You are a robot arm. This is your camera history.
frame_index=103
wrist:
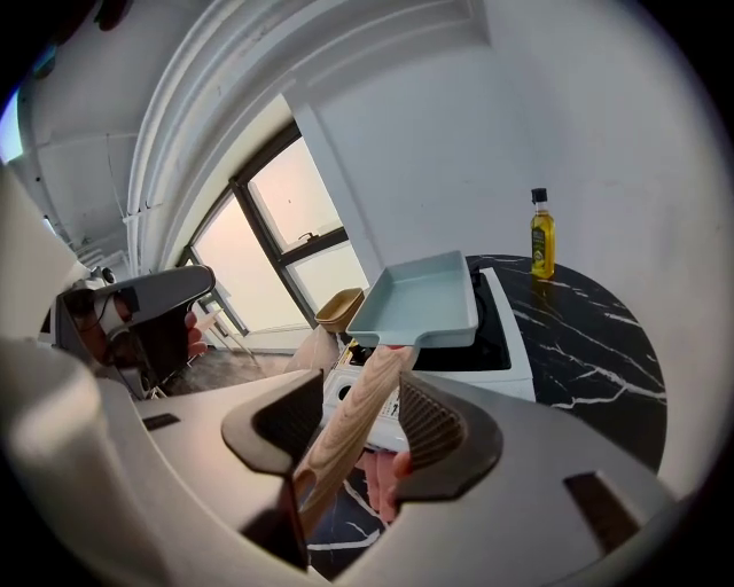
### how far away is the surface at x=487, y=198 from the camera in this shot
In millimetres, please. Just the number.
654

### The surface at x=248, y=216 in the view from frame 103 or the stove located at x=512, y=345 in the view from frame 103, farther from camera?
surface at x=248, y=216 in the view from frame 103

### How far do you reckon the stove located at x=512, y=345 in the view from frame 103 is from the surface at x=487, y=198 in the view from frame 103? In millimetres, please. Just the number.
792

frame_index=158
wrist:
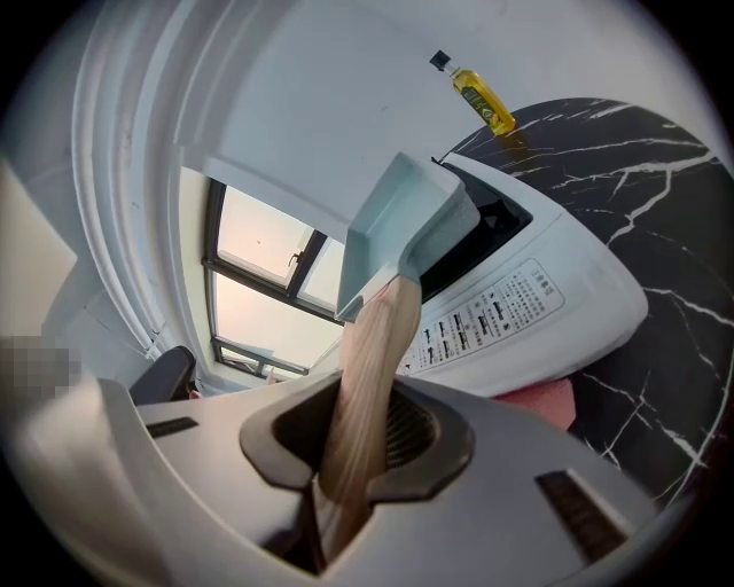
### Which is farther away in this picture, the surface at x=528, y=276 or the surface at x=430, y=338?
surface at x=430, y=338

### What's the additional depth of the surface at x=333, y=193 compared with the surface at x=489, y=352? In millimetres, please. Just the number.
683

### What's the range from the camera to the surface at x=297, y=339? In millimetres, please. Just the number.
2172

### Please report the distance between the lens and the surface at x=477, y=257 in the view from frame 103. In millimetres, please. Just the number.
516

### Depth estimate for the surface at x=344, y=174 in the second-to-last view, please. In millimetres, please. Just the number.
776

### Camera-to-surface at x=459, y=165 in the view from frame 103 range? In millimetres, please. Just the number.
622

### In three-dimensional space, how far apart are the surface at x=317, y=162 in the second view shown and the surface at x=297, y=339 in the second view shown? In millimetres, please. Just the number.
2071

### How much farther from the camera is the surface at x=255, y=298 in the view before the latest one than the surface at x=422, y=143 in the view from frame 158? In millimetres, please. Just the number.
1394

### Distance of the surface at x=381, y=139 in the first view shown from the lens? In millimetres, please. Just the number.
653

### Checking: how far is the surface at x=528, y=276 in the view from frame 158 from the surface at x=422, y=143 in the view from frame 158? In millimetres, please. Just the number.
840

